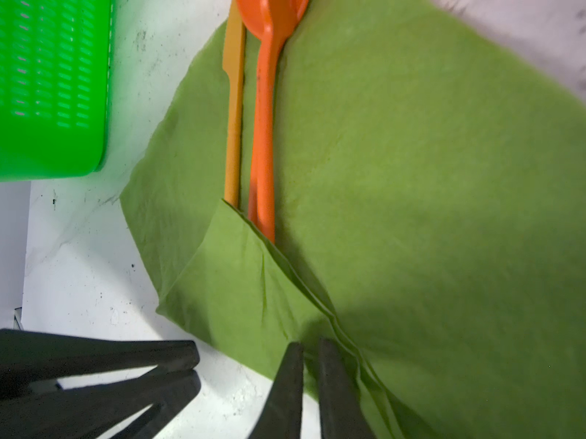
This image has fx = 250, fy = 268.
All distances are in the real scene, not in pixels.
> Distance from the point at (437,222) to the point at (163,212)? A rough figure will do.
16 cm
> Depth check: which is nearer the camera, the point at (65,227) or the point at (163,212)?
The point at (163,212)
> So how much further back is the point at (55,295) than the point at (437,222), then? A rough figure will do.
28 cm
> Along the viewing direction, how far away is the point at (197,392)? A rough figure will do.
12 cm
> Q: distance between the point at (65,227) and the point at (414,125)? A rough figure will do.
41 cm
> What distance is the point at (414,125) from the camera at? A rough figure will do.
7 cm
